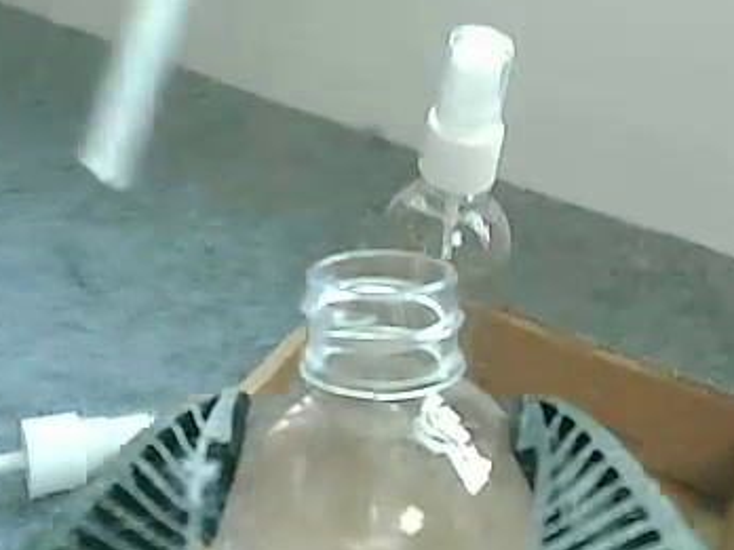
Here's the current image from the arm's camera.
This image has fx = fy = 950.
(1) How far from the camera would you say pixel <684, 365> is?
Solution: 38.1 cm
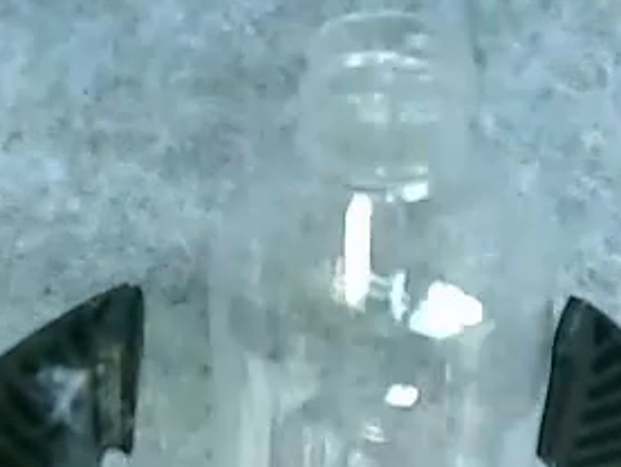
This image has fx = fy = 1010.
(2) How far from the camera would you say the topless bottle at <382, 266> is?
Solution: 13.6 cm
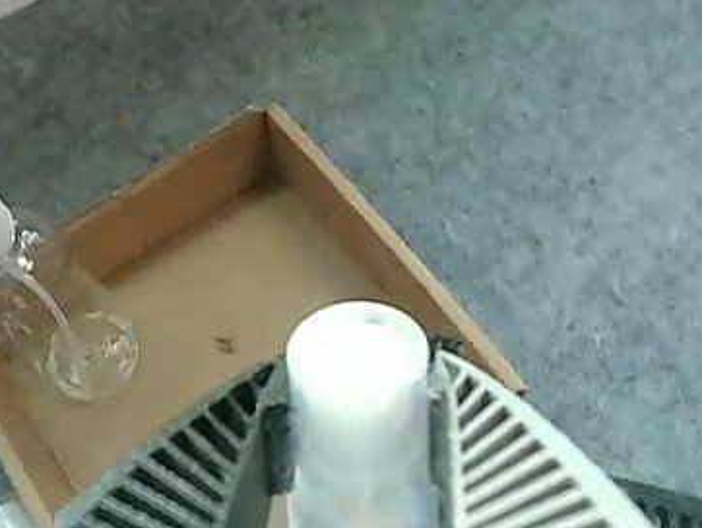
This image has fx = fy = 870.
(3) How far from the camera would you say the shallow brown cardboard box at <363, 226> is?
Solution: 32.2 cm
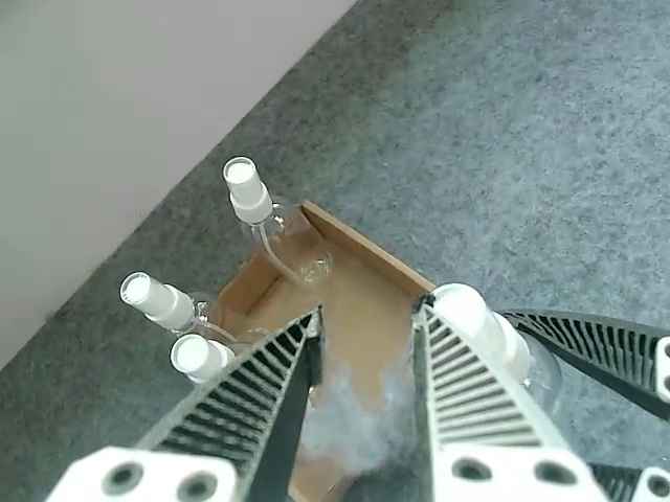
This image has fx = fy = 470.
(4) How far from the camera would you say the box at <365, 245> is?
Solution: 32.8 cm
